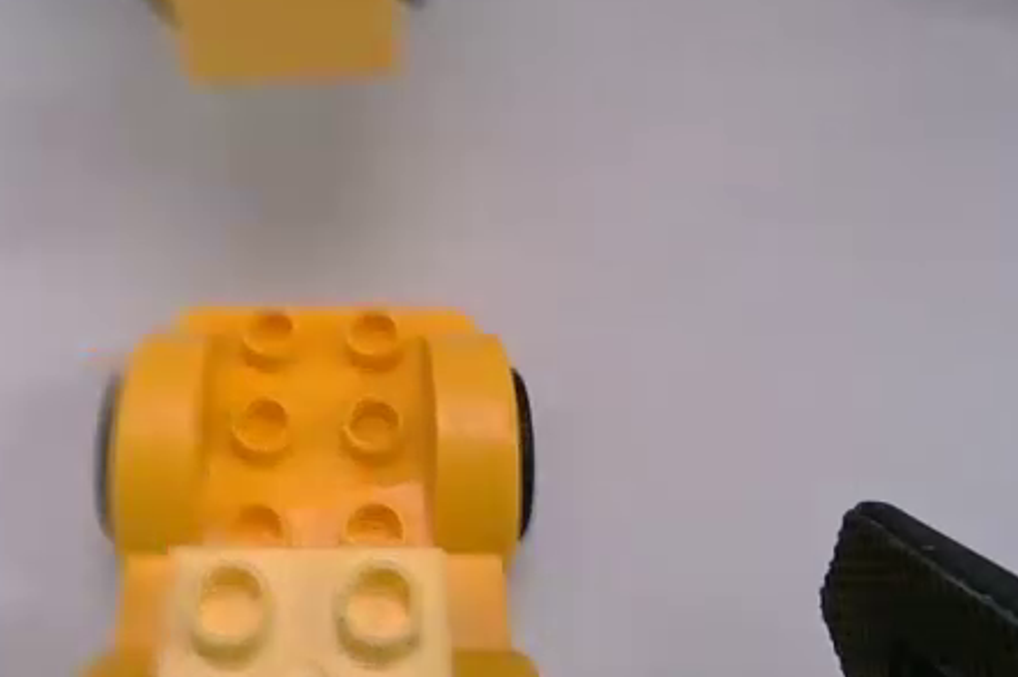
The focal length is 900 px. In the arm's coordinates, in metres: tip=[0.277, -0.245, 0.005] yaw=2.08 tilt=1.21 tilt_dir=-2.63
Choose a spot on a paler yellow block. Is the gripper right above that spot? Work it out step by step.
Paler yellow block: pixel (305, 662)
Where the gripper would land: (398, 589)
Gap right in the picture: about -0.010 m
Gap up in the picture: about -0.008 m
Picture right, in the arm's axes = (cos(yaw), sin(yaw)) = (cos(2.08), sin(2.08)) = (-0.487, 0.873)
Picture up, in the arm's axes = (-sin(yaw), cos(yaw)) = (-0.873, -0.487)
Move = gap right * picture right + gap up * picture up = -0.010 * (-0.487, 0.873) + (-0.008) * (-0.873, -0.487) = (0.012, -0.005) m
Target = tip + move = (0.277, -0.245) + (0.012, -0.005) = (0.289, -0.250) m
Distance to move = sqrt(0.012^2 + (-0.005)^2) = 0.013 m
Lined up (within 0.02 m)? 0.013 < 0.02, so yes
